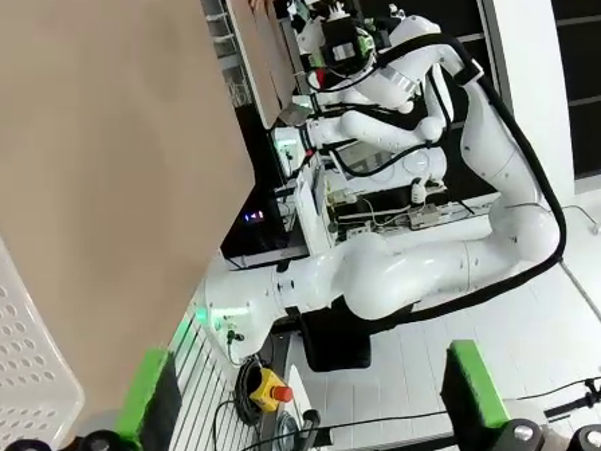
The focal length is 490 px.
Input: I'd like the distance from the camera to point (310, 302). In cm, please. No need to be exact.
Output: 95 centimetres.
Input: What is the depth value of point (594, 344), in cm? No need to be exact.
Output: Looks like 290 centimetres.
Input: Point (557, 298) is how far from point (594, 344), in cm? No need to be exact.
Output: I get 60 centimetres.
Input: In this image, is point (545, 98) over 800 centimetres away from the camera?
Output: Nope.
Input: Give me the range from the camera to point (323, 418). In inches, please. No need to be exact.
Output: Point (323, 418) sits about 122 inches away.
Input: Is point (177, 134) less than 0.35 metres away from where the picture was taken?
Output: Nope.
